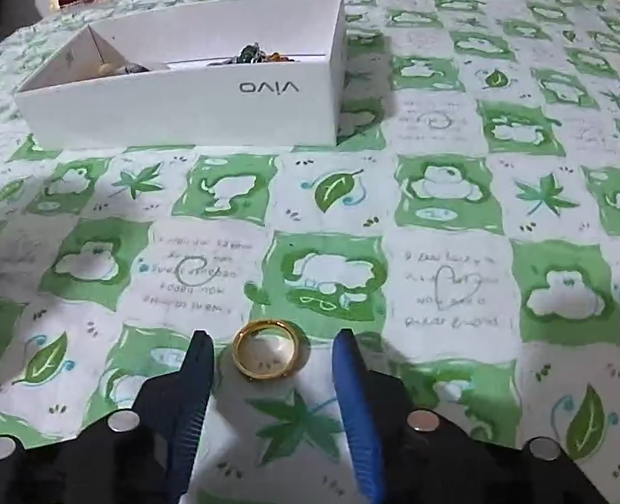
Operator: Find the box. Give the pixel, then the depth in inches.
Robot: (175, 104), 7.1 inches
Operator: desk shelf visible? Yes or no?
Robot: No.
